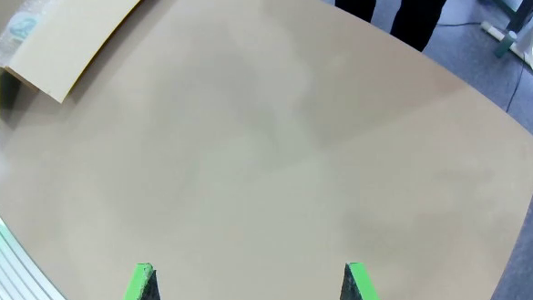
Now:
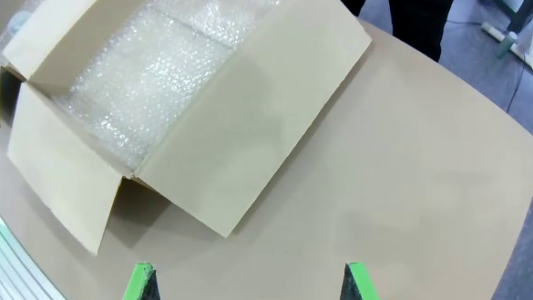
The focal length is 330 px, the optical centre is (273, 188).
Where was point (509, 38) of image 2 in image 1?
[509, 38]
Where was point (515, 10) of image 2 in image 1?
[514, 9]
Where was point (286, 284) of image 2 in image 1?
[285, 283]
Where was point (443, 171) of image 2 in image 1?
[442, 171]
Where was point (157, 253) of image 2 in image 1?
[156, 253]
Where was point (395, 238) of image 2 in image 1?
[395, 237]
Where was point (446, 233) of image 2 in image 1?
[446, 233]
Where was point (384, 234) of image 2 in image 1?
[384, 234]
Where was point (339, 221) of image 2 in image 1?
[338, 220]
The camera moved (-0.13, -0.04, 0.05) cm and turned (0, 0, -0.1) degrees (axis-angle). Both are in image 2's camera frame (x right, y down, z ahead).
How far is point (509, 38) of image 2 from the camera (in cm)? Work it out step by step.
Match in image 1: (509, 38)
Lens distortion: too large to triangulate
Depth by eye ≈ 127.1 cm
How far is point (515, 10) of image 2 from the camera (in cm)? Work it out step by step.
Match in image 1: (514, 9)
Lens distortion: too large to triangulate
Depth by eye ≈ 140.7 cm
